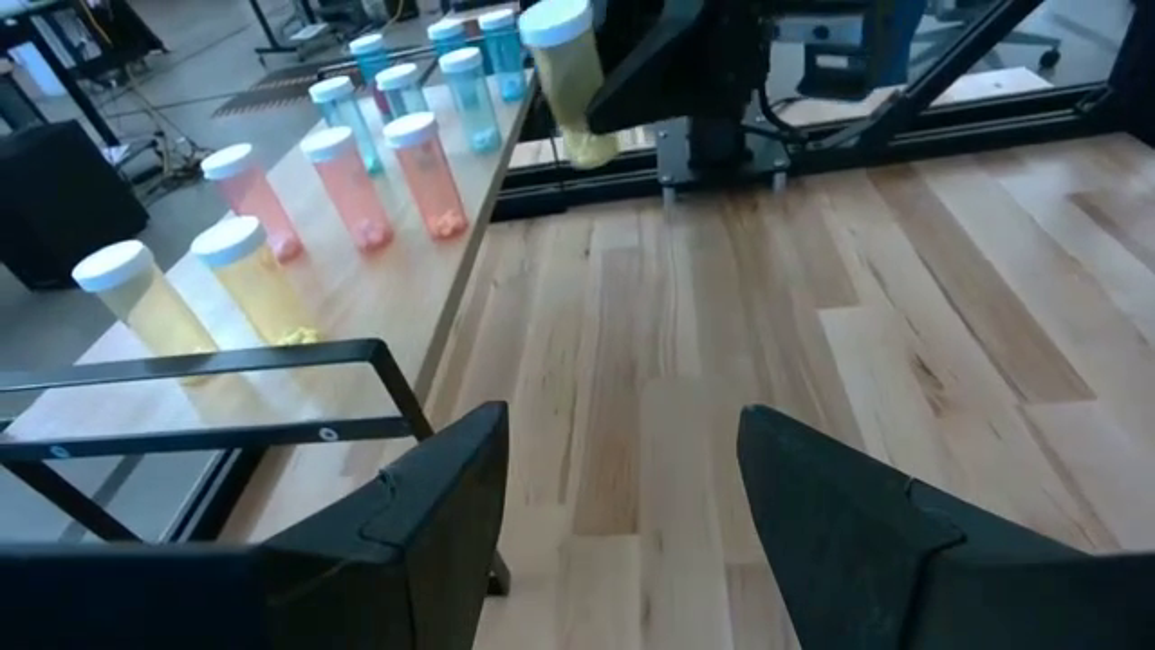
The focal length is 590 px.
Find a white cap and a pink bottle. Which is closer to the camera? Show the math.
White cap: at (118, 262), depth ≈ 22.6 cm
Pink bottle: at (331, 145), depth ≈ 28.1 cm
Comparison: 22.6 < 28.1
Closer: white cap
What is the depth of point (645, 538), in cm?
31.9
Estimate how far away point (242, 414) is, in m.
0.236
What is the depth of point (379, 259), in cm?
31.0
